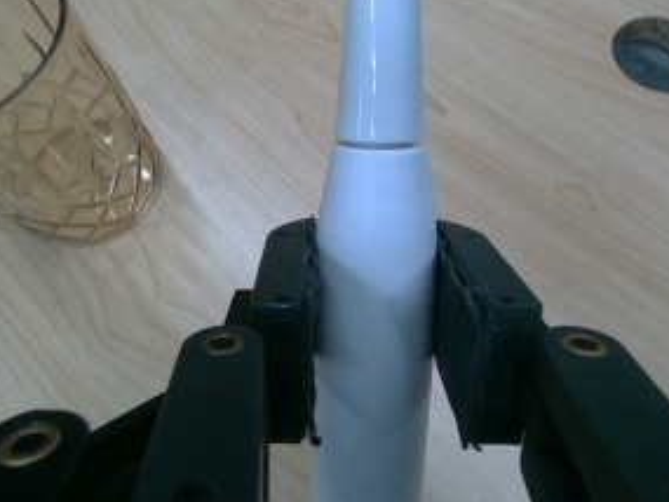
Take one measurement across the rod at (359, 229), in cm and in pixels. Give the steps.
Actual size ~ 2.1 cm
Opposite edges: (317, 228), (435, 231)
Size in the image = sqrt((435 - 317)**2 + (231 - 228)**2) = 118 px
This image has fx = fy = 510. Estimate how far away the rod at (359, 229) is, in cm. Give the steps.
Distance from the camera = focal length * actual size / size in the image = 510 * 2.1 / 118 = 9.1 cm
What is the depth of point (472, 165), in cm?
24.3
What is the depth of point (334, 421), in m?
0.10
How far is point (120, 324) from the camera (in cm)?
22.2
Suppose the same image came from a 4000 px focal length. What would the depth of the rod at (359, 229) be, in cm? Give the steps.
Distance from the camera = focal length * actual size / size in the image = 4000 * 2.1 / 118 = 71.2 cm
